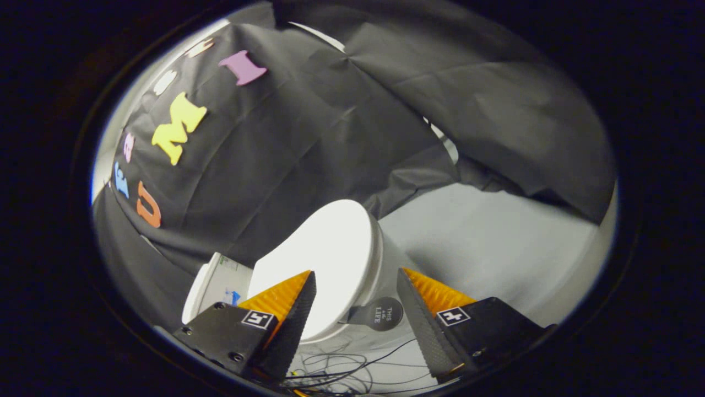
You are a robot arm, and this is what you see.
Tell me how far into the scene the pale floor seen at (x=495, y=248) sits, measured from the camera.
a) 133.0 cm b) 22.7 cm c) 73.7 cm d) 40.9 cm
d

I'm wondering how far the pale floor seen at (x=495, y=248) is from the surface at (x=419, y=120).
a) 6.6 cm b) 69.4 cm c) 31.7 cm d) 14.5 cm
b

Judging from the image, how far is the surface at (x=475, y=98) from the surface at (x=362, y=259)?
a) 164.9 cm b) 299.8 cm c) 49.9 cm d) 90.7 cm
c

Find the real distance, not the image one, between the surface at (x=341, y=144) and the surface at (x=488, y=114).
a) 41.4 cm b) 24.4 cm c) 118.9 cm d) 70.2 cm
d

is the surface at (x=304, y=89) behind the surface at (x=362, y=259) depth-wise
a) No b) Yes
b

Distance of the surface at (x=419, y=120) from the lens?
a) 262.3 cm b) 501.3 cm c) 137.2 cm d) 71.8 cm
d

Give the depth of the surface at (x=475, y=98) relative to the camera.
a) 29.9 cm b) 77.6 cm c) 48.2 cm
a

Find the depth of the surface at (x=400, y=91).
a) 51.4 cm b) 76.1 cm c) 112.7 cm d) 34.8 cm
a

